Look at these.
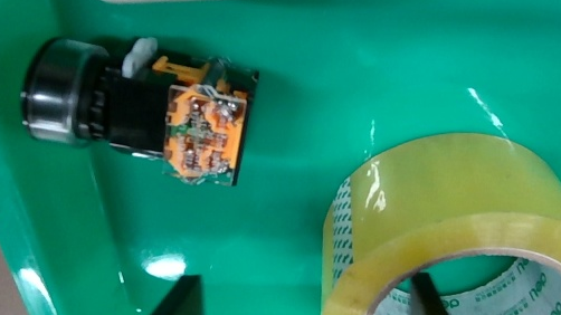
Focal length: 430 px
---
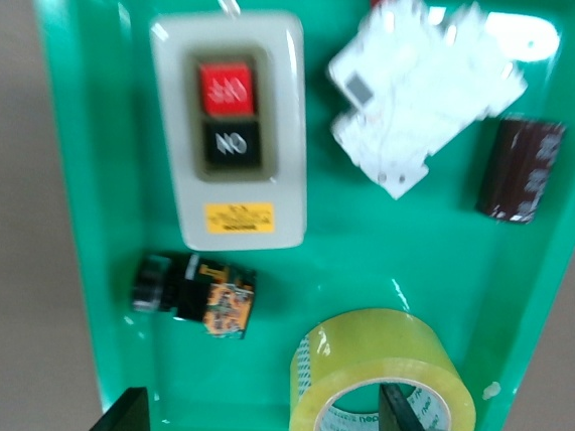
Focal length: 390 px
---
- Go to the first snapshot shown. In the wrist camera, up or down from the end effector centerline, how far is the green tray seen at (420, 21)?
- up by 9.9 centimetres
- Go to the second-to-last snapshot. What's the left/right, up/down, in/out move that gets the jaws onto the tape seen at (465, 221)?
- right by 5.1 centimetres; up by 3.5 centimetres; back by 2.9 centimetres
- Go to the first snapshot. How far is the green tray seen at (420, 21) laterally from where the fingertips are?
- right by 4.0 centimetres
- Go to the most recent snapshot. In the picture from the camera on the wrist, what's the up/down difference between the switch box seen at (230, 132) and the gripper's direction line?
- up by 10.8 centimetres
